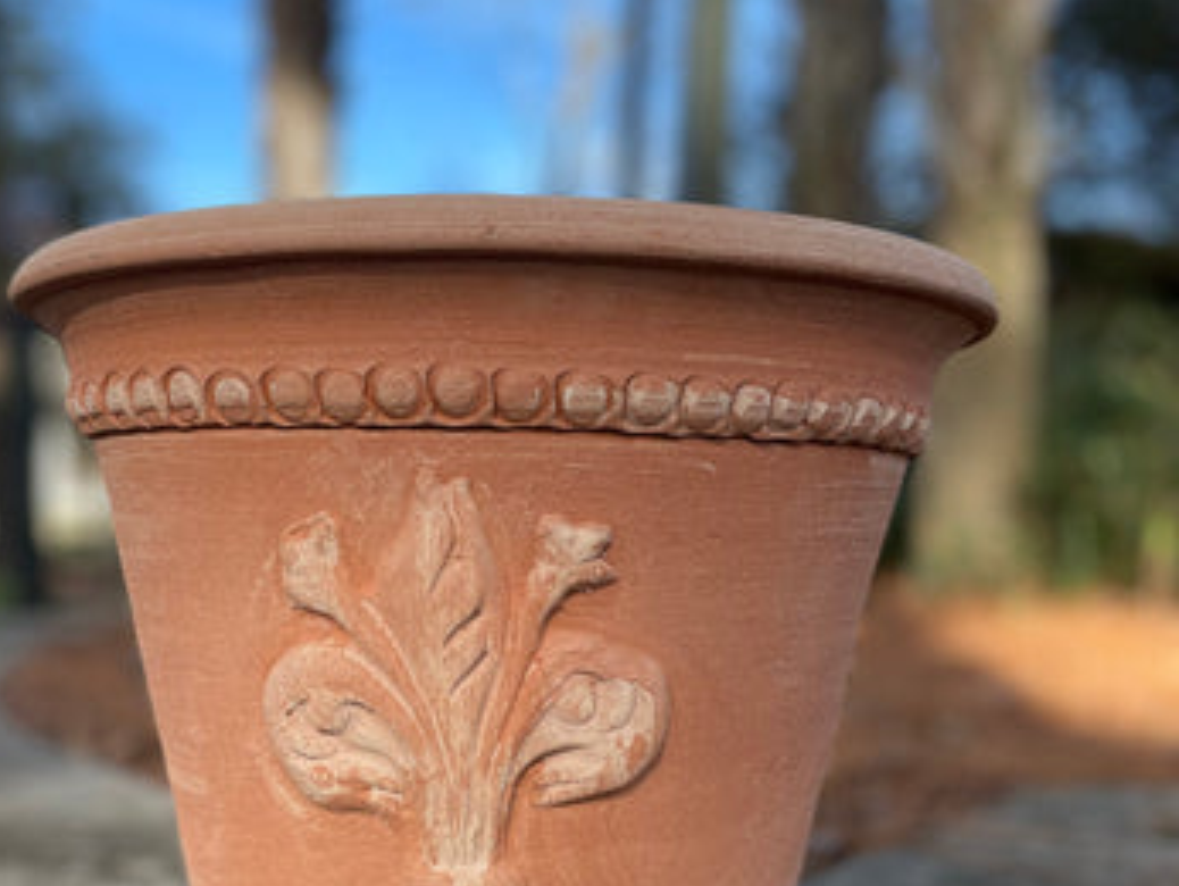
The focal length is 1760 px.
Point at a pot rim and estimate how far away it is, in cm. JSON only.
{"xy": [506, 243], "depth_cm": 48.9}
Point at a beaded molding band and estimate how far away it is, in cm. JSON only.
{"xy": [485, 407], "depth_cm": 51.3}
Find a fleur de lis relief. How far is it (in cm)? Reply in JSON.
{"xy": [454, 707], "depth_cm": 53.7}
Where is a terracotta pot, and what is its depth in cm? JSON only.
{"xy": [499, 635], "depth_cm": 53.2}
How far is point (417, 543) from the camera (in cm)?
52.7
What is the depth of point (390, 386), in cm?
51.4
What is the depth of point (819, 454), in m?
0.56
